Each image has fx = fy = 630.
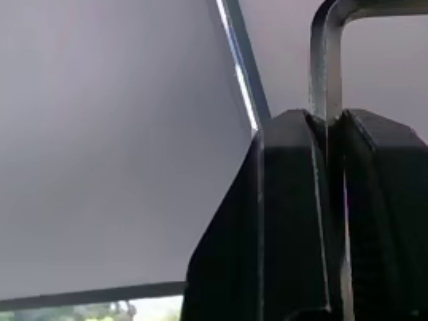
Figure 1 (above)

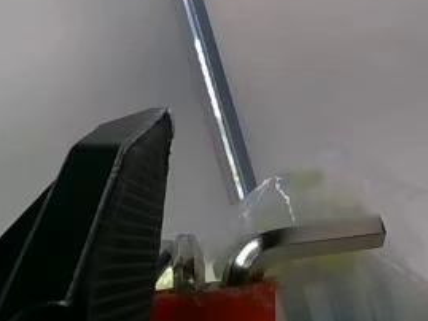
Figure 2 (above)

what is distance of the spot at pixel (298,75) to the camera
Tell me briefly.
78.3 centimeters.
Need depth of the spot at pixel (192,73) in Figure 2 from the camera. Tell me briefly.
Somewhere near 83.9 centimeters.
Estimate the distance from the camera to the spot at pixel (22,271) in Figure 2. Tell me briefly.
Around 6.5 centimeters.
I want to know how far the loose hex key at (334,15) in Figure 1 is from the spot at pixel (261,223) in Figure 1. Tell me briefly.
It comes to 4.3 centimeters.
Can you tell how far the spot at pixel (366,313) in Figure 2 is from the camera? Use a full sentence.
The spot at pixel (366,313) in Figure 2 sits about 52.1 centimeters away.
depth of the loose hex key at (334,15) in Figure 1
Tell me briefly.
I'd estimate 9.7 centimeters.
